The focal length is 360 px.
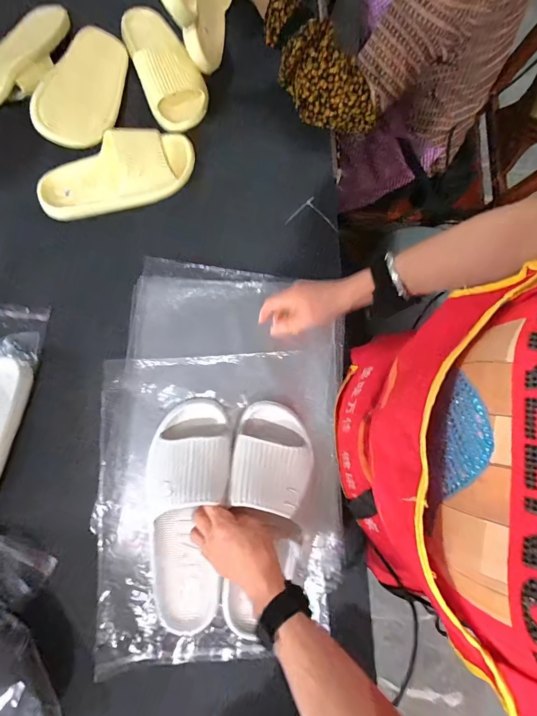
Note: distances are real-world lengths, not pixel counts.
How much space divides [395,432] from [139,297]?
1.292ft

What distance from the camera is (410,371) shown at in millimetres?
318

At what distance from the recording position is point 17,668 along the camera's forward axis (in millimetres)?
406

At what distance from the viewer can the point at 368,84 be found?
544mm

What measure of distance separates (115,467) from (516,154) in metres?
1.133

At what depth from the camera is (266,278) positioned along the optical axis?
54.1 centimetres

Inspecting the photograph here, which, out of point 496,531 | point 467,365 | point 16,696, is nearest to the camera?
point 496,531

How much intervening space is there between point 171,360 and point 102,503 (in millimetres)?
209

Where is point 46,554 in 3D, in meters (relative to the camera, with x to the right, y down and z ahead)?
(-0.290, 0.255, 0.469)

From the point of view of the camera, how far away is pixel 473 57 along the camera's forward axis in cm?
57.7

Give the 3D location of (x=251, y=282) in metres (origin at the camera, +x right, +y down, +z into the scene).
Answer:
(-0.027, -0.116, 0.541)

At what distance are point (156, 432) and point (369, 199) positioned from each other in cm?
76.3

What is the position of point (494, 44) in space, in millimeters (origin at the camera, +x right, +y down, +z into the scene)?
(363, -508, 567)

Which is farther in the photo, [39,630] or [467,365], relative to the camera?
[39,630]

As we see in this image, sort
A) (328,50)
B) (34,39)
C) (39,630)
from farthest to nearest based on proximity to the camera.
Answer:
(34,39), (328,50), (39,630)

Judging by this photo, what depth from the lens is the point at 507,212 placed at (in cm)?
33.4

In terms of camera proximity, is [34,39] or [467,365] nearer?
[467,365]

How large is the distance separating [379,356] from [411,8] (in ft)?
1.626

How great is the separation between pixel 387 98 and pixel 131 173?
1.408 feet

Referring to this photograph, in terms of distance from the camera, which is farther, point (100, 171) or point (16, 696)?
point (100, 171)

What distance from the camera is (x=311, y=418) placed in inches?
20.61

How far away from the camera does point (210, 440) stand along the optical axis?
0.472 m

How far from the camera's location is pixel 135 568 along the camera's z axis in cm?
47.2
